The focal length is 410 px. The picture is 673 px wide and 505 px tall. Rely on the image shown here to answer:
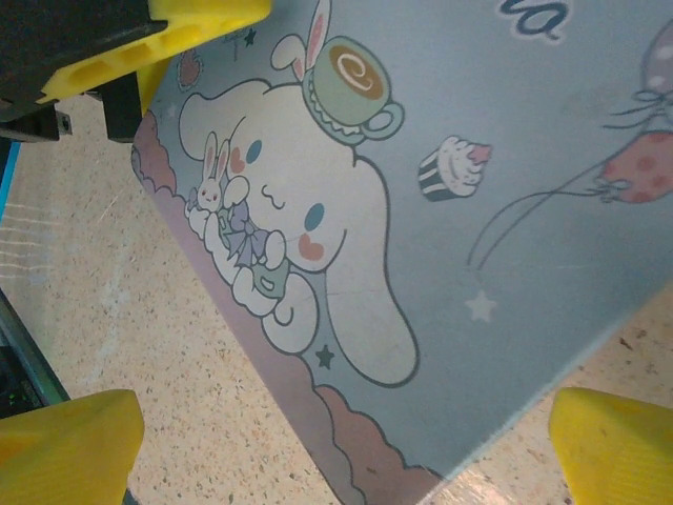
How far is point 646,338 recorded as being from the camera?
0.412ft

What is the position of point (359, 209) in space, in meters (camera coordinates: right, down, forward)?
(0.005, -0.012, 0.103)

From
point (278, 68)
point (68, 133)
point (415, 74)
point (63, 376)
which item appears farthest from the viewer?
point (63, 376)

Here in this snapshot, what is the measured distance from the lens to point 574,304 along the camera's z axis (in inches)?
2.87

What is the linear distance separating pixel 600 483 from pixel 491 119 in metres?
0.074

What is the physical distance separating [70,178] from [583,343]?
459mm

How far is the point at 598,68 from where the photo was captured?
0.243 feet

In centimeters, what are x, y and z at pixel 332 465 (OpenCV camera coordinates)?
(-0.1, 5.1, 10.0)

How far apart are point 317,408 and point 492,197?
0.066m

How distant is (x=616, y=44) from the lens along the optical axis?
0.239 ft

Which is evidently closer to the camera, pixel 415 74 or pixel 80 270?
pixel 415 74

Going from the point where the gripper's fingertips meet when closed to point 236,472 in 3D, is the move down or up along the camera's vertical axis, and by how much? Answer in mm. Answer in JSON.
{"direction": "down", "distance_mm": 83}

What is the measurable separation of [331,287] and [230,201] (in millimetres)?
50

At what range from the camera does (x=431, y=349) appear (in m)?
0.088

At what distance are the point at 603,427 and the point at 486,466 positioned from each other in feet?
0.280

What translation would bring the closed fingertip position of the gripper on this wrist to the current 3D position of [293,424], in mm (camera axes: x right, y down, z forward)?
(-13, 10, 15)

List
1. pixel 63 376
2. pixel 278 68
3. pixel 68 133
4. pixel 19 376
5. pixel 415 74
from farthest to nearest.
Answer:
1. pixel 19 376
2. pixel 63 376
3. pixel 68 133
4. pixel 278 68
5. pixel 415 74

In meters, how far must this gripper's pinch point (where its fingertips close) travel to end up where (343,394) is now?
0.007

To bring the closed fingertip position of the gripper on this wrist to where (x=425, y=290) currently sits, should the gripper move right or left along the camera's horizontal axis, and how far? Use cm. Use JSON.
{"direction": "right", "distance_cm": 1.8}

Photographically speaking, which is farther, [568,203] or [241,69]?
[241,69]

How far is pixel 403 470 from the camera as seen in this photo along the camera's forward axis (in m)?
0.089

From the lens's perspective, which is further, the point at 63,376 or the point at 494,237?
the point at 63,376

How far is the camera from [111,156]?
0.353 m

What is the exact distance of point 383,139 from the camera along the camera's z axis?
100 mm

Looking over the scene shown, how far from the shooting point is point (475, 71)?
0.088 metres

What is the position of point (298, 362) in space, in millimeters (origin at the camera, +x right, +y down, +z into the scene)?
(-11, 28, 109)

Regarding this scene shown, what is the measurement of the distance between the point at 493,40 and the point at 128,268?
0.304 metres
